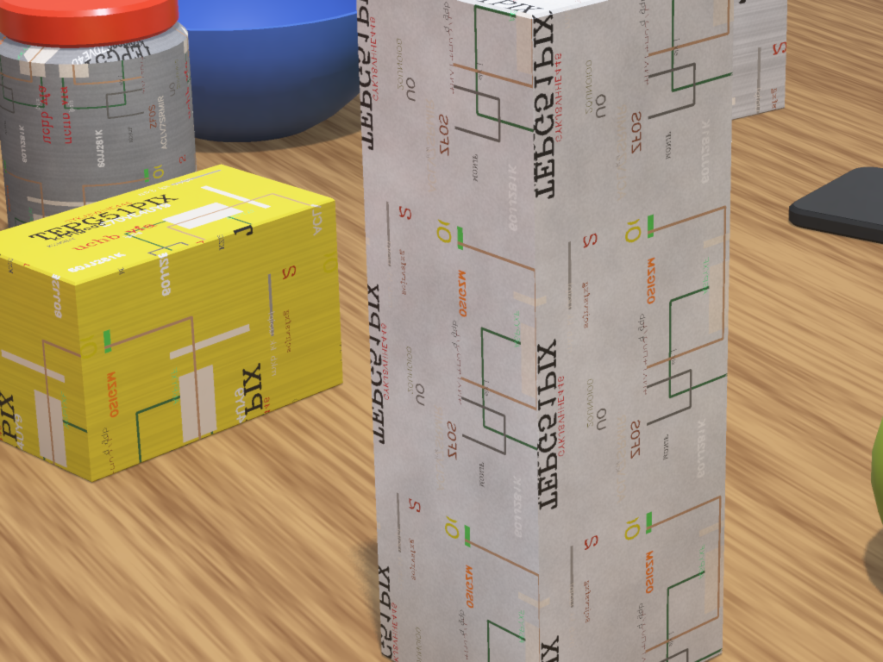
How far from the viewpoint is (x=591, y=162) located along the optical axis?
0.628 m

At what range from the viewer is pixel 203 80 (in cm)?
114.8

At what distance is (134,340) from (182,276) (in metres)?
0.028

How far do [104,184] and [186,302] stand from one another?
15.3 centimetres

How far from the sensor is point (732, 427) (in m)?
0.869

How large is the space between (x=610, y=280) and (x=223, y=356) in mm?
254

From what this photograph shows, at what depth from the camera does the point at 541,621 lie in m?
0.662

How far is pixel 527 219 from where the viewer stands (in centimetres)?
62.2

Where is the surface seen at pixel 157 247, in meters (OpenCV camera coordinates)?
(-0.096, -0.028, 0.843)

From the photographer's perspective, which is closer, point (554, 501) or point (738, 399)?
point (554, 501)

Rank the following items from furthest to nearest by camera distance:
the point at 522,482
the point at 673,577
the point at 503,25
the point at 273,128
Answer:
the point at 273,128, the point at 673,577, the point at 522,482, the point at 503,25

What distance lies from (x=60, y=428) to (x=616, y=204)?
27.6cm

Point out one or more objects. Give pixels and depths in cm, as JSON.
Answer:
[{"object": "box", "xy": [165, 317], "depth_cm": 84.4}]

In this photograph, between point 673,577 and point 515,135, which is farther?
point 673,577

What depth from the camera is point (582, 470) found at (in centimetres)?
65.7

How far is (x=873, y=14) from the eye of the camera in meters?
1.395

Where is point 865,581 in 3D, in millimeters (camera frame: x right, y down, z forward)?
(129, 76, 759)

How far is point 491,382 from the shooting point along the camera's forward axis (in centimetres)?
65.0
